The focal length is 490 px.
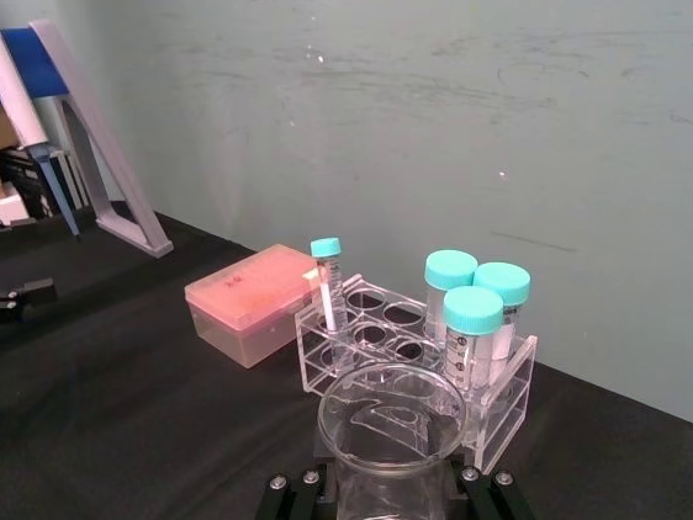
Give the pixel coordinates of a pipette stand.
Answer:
(91, 154)

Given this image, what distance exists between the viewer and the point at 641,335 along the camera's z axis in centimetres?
62.3

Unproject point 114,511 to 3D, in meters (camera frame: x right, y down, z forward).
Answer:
(-0.154, 0.167, 0.318)

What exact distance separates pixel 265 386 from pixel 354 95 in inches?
20.54

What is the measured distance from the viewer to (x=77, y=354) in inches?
18.00

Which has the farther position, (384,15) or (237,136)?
(237,136)

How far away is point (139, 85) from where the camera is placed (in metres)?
1.169

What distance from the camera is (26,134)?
1.602 ft

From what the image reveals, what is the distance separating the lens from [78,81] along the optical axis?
533mm

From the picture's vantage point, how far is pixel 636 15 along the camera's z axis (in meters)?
0.493

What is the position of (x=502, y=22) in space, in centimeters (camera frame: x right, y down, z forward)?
(18.7, -28.5, 58.0)

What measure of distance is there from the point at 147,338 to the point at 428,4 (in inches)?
20.94

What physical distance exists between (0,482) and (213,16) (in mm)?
829

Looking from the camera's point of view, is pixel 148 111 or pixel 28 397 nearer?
pixel 28 397

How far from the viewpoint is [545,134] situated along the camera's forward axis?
60.0 cm

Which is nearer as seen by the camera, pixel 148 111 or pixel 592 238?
pixel 592 238

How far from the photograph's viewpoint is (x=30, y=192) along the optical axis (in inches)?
65.27

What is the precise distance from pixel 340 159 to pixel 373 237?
147 millimetres
